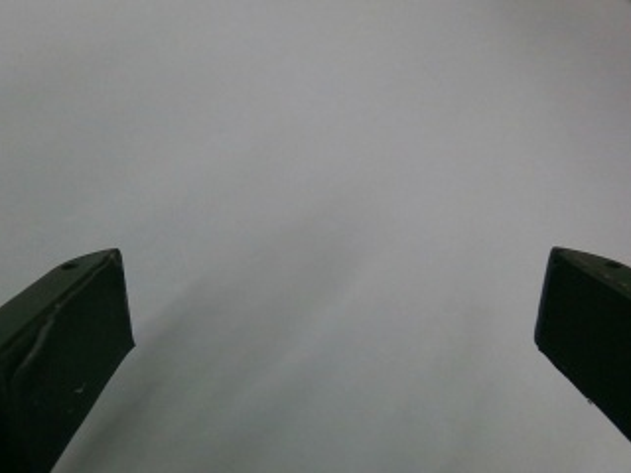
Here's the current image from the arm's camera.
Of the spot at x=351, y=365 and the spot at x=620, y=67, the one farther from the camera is the spot at x=620, y=67.
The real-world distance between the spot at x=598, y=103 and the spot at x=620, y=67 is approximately 4.0 centimeters.
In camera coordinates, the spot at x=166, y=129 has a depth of 15.1 centimeters.
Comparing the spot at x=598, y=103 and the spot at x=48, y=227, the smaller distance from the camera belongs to the spot at x=48, y=227.
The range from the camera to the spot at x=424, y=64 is 20.6 centimeters.
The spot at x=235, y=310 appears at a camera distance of 13.6 centimeters.
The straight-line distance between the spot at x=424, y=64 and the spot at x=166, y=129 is 12.7 centimeters.
